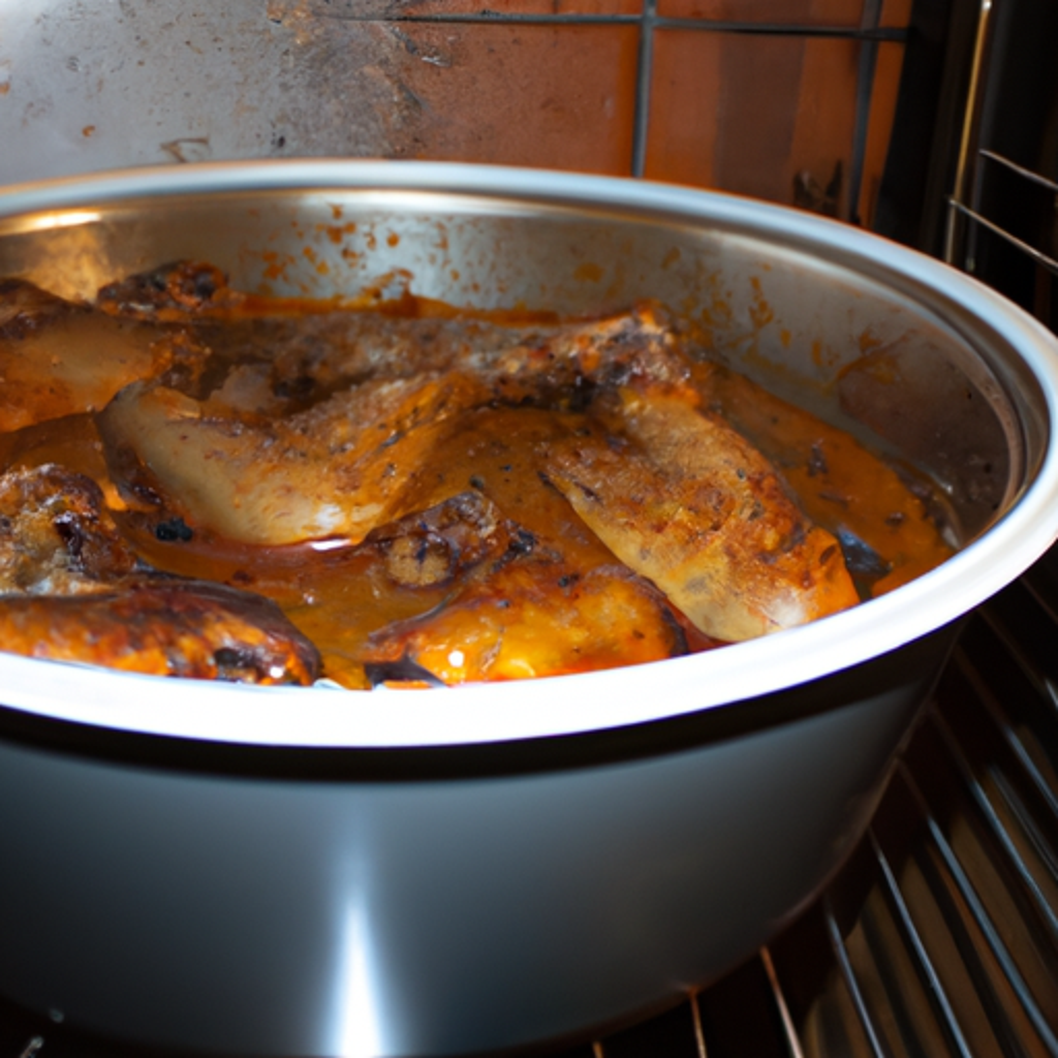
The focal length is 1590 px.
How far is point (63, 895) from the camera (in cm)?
31.2
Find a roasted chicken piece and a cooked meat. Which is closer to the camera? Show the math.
Roasted chicken piece: pixel (282, 457), depth ≈ 40.8 cm
Cooked meat: pixel (441, 350), depth ≈ 47.2 cm
Compare the depths: 40.8 < 47.2
Answer: roasted chicken piece
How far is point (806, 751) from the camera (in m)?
0.314
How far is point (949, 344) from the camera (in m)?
0.418
